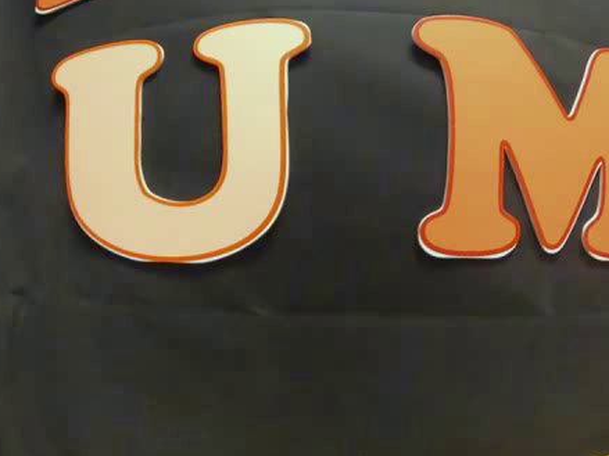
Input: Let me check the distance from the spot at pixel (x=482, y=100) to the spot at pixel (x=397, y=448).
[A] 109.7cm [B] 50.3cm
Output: [B]
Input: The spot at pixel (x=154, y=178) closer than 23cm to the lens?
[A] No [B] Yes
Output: [A]
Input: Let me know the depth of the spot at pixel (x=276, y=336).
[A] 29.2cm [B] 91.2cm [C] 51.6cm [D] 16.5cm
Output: [C]
